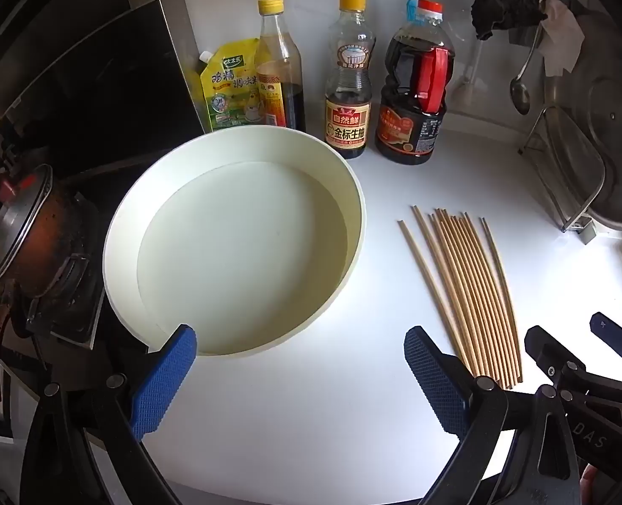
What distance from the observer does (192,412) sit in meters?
0.218

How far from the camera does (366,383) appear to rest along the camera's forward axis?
0.234m

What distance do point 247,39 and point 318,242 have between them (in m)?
0.361

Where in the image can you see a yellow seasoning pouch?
(229, 85)

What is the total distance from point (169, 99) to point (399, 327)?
468 mm

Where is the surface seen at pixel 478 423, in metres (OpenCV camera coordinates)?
(0.046, 0.046, 0.048)

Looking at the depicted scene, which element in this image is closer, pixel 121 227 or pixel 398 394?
pixel 398 394

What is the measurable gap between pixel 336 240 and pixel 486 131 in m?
0.451

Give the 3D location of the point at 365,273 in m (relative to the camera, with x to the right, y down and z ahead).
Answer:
(0.063, 0.024, 0.294)

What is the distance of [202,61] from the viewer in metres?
0.337

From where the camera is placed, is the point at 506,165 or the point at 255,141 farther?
the point at 506,165

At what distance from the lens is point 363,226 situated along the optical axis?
0.741 feet

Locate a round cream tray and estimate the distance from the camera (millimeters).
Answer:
[233,243], 287 millimeters

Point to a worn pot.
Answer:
(21, 233)

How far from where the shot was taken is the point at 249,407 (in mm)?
224

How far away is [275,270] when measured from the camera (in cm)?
27.0

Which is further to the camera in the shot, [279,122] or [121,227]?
[279,122]

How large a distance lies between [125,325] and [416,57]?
17.06 inches

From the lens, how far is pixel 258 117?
407 mm

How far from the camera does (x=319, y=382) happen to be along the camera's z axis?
23.6 centimetres
